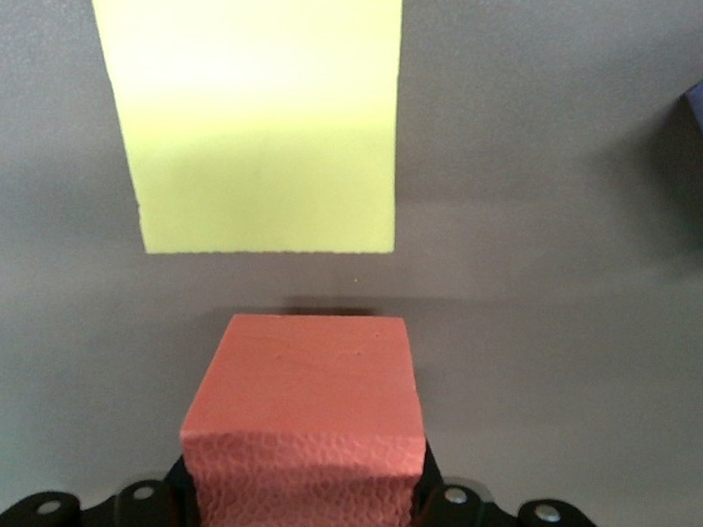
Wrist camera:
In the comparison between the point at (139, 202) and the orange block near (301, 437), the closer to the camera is the orange block near (301, 437).
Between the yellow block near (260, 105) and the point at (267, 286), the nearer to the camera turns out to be the yellow block near (260, 105).
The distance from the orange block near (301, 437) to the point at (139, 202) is nine centimetres.
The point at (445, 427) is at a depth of twenty-one centimetres.
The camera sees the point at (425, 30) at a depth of fifteen centimetres.
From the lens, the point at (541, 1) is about fourteen centimetres away.
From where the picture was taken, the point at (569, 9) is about fourteen centimetres away.
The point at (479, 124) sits sixteen centimetres from the camera.
